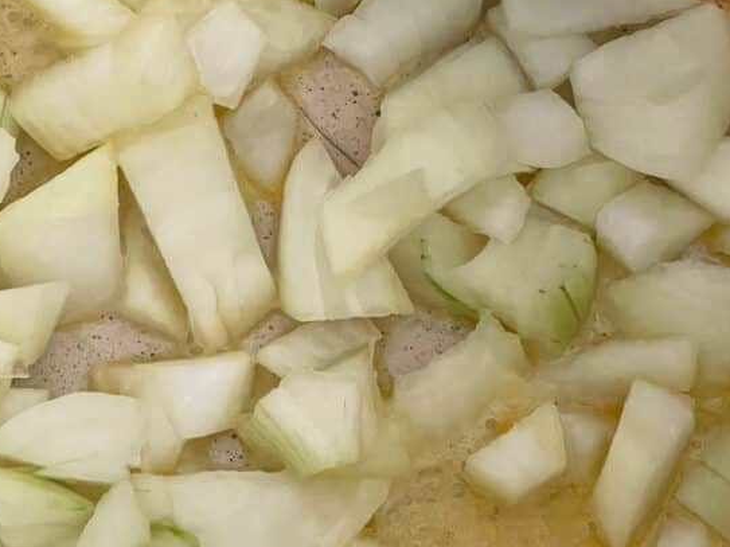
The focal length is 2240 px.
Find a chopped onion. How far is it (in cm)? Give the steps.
Position in the image: (199, 222)
Edge pixels: (164, 120), (238, 338)
Apparent size = √((238 − 164)² + (338 − 120)²) = 230 px
Real size ≈ 3.3 cm
Depth = focal length × real size / apparent size = 2240 × 3.3 / 230 = 32.1 cm
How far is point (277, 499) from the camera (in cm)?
30.7
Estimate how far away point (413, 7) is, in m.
0.331
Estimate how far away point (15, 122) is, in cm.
32.7
